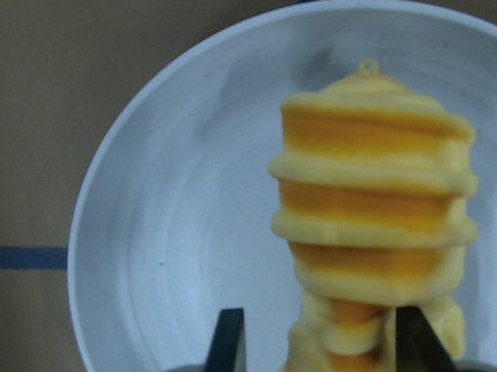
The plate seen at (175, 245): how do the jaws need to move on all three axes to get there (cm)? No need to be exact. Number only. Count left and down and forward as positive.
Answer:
[+5, -2, +4]
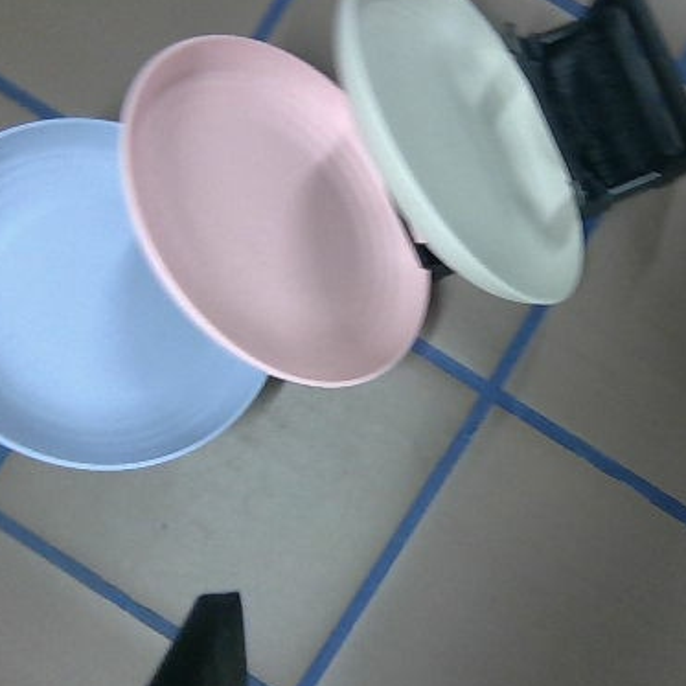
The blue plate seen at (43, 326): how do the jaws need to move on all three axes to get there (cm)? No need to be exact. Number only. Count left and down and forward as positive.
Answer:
[+25, +0, +35]
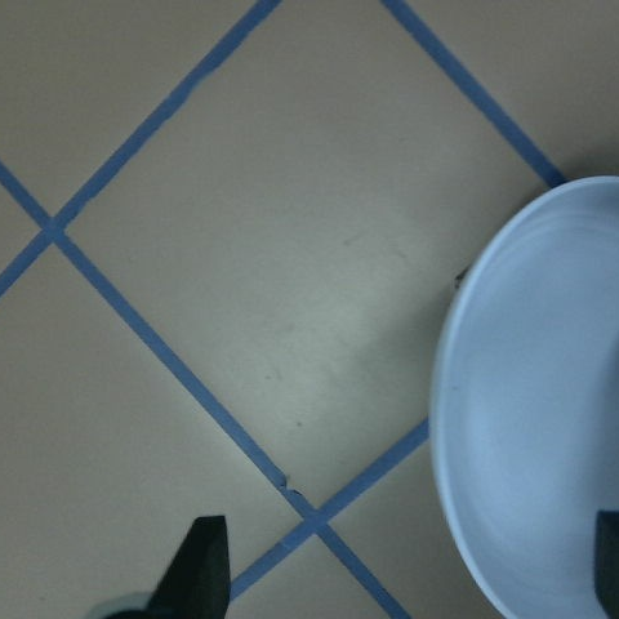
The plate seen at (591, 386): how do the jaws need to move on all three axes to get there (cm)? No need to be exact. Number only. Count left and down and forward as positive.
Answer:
[-11, +0, +15]
